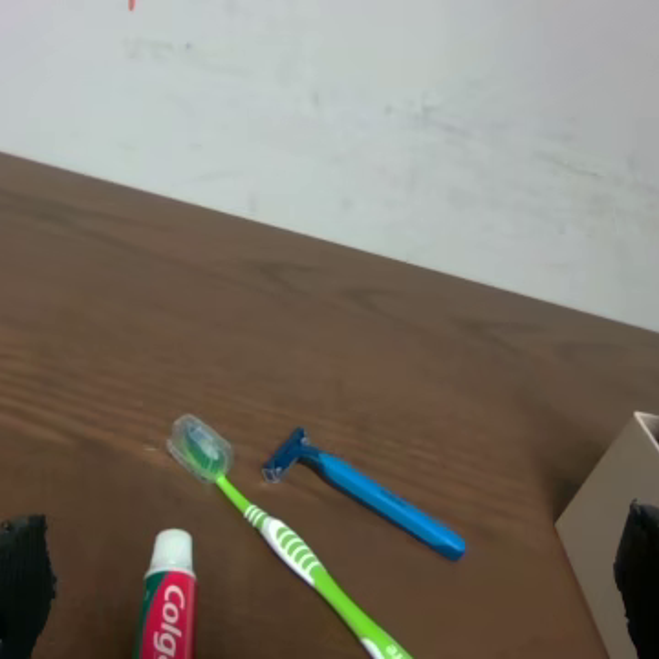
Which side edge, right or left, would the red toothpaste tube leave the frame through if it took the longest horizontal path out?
right
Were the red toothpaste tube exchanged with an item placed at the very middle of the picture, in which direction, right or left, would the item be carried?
left
